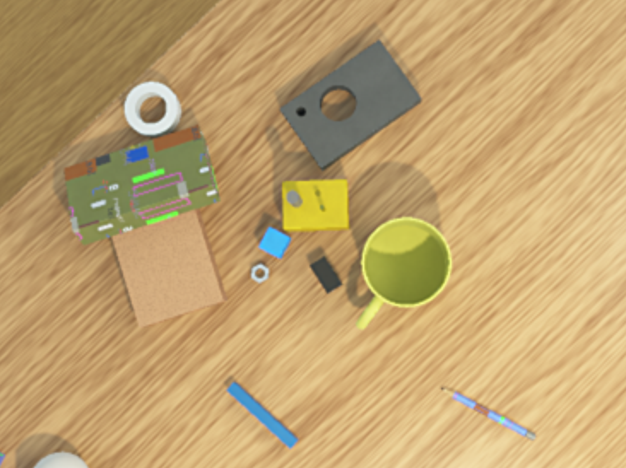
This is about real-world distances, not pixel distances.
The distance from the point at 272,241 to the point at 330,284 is 7 cm.
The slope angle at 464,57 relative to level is 0°.
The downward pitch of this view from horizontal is 85°.
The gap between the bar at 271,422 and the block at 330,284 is 12 cm.
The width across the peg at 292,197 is 1 cm.
